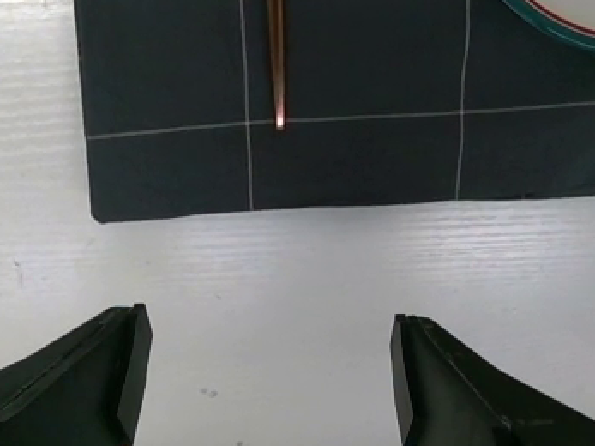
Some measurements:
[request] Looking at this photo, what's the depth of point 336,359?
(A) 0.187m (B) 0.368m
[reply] B
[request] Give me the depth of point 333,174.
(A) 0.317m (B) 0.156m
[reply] A
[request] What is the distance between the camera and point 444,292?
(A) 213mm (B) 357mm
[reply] B
